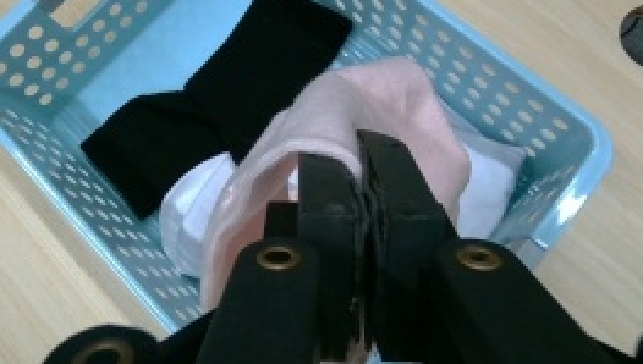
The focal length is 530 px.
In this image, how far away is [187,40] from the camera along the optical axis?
37.0 centimetres

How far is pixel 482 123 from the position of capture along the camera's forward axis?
1.079ft

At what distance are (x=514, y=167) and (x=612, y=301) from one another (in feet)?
0.318

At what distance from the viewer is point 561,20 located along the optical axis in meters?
0.356

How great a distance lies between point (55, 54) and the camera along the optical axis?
0.326 metres

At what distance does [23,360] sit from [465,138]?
309mm

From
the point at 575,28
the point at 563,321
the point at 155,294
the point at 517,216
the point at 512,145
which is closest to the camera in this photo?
the point at 563,321

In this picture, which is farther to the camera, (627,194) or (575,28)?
(575,28)

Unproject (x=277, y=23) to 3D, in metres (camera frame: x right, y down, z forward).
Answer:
(-0.031, -0.110, 0.360)

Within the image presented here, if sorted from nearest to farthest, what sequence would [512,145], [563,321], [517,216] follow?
[563,321], [517,216], [512,145]

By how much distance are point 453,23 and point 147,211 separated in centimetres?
21.6

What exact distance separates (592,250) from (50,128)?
35.7cm

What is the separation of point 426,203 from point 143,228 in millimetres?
286

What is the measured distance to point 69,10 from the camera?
1.270ft

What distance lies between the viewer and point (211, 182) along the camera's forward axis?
1.100 feet

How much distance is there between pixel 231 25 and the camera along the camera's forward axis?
37.1cm

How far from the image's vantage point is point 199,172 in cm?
33.9

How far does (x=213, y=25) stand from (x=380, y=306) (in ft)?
1.078

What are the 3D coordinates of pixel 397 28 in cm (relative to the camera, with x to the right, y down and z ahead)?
(4.5, -9.3, 31.5)

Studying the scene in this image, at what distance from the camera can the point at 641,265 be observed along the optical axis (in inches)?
12.68

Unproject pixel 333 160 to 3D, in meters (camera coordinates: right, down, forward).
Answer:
(0.002, -0.004, 0.103)

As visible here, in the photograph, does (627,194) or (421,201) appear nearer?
(421,201)

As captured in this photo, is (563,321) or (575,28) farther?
(575,28)
